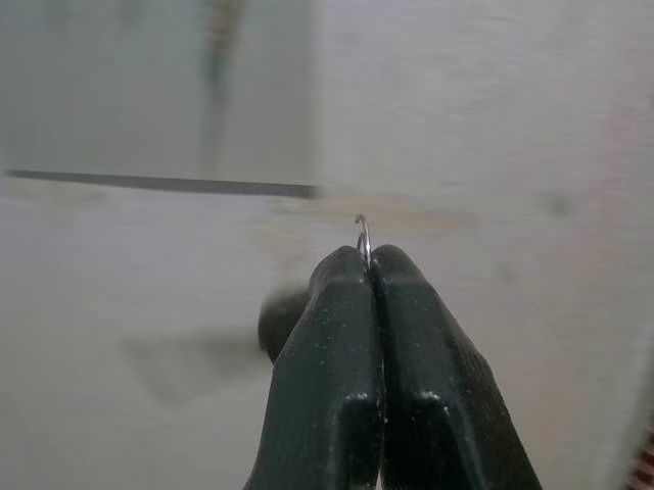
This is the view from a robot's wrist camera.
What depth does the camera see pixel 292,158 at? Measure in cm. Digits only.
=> 32.5
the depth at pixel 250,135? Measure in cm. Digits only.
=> 32.3
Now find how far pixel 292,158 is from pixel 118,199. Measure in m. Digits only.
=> 0.170
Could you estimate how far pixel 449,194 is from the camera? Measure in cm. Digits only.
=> 31.3
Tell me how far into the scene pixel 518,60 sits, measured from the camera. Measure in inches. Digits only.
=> 10.7
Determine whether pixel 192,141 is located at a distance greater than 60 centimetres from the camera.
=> no
